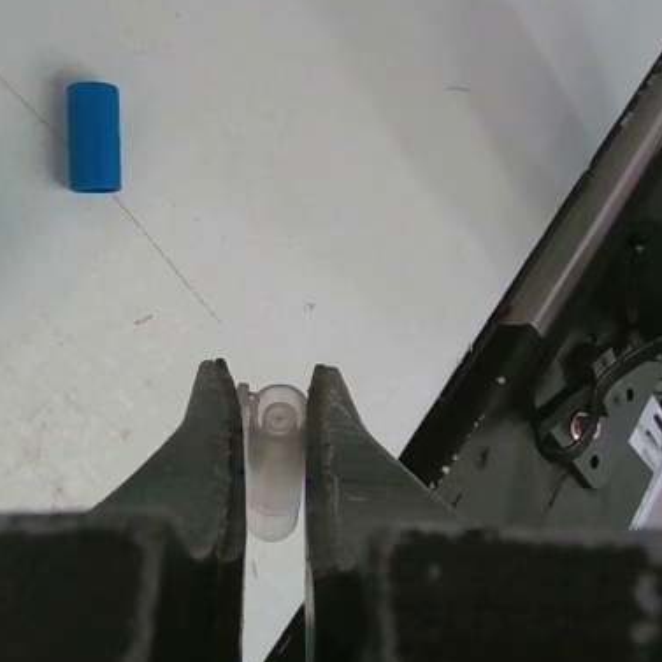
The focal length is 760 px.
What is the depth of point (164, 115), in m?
0.24
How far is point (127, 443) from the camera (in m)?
0.24
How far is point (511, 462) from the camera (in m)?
0.33
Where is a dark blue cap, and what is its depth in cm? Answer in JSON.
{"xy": [93, 111], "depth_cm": 21.8}
